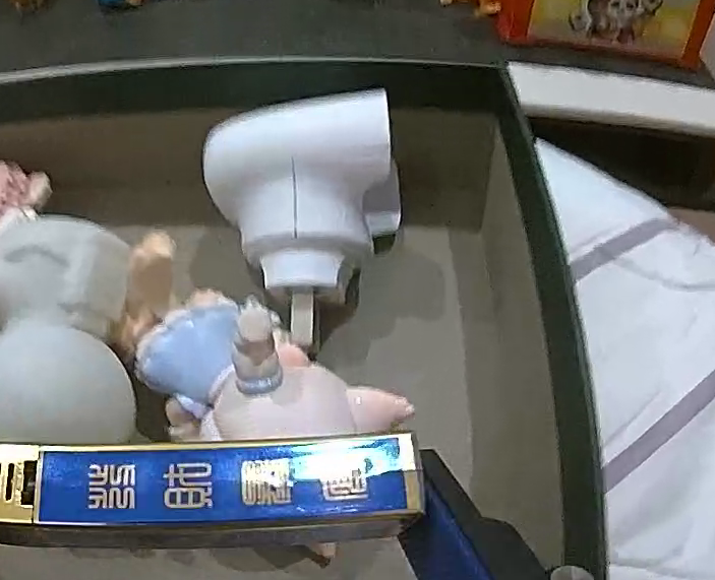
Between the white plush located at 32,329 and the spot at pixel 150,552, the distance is 6.7 centimetres.
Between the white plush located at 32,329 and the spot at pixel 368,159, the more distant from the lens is the spot at pixel 368,159.
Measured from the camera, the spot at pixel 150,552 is 14.9 centimetres away.
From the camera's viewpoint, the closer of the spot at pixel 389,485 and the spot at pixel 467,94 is the spot at pixel 389,485.
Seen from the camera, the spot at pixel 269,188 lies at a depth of 16.6 centimetres.
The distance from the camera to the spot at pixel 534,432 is 15.0 centimetres.
